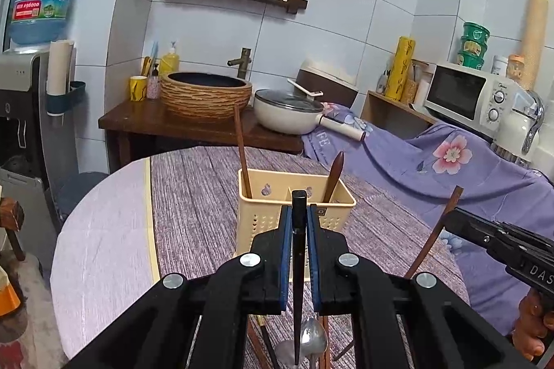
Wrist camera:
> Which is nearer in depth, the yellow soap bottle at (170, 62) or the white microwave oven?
the white microwave oven
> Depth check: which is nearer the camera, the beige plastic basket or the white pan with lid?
the beige plastic basket
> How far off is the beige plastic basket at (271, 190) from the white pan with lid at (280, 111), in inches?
23.1 inches
